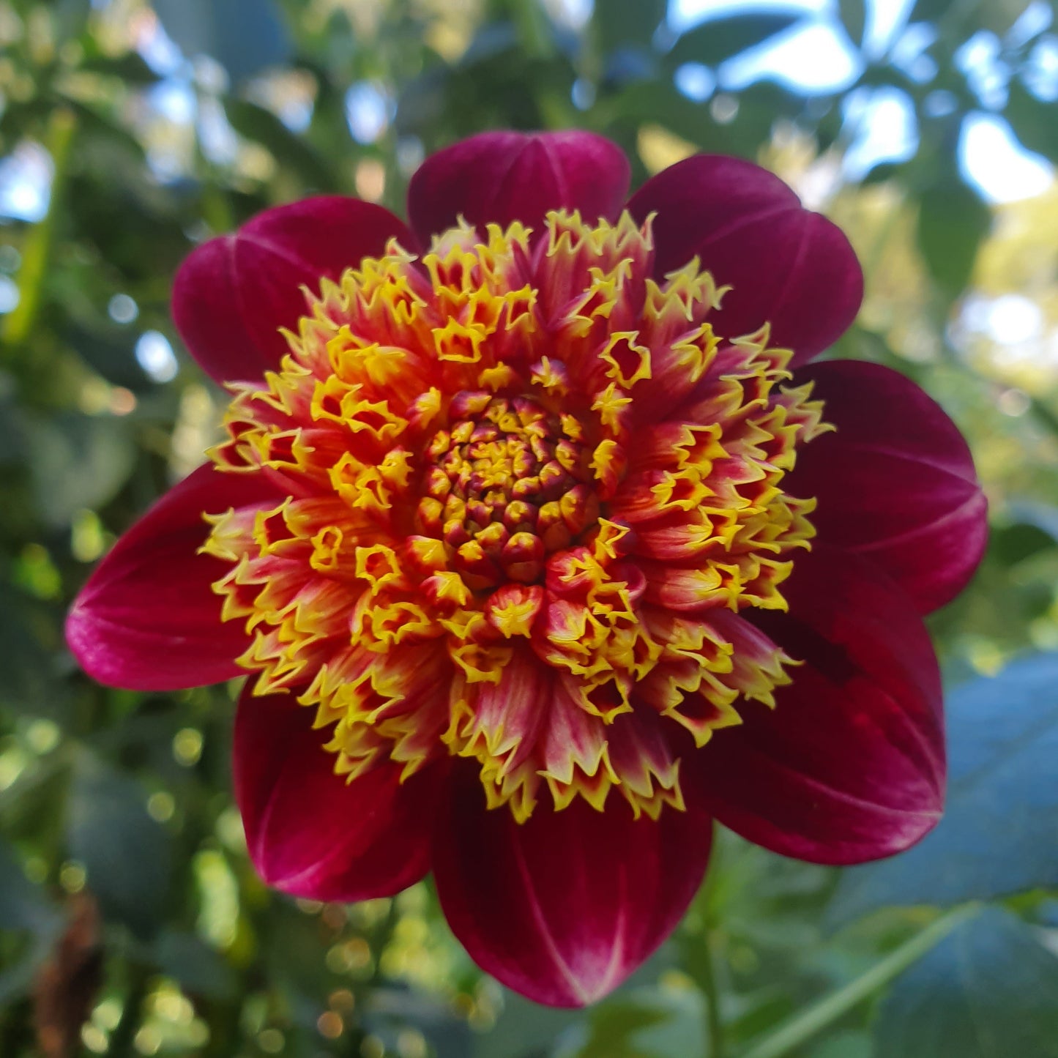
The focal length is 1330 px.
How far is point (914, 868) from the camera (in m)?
0.133
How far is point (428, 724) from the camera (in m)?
0.128
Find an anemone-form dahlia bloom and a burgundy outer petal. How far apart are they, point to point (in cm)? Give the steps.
Anemone-form dahlia bloom: pixel (549, 551), depth ≈ 13.1 cm
Burgundy outer petal: pixel (836, 725), depth ≈ 13.4 cm
Difference in the image plane ≈ 3.4 cm
Depth difference = 13.4 - 13.1 = 0.3 cm
Distance = √(difference in the image plane² + depth difference²) = √(3.4² + 0.3²) = 3.4 cm
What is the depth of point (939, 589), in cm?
13.7
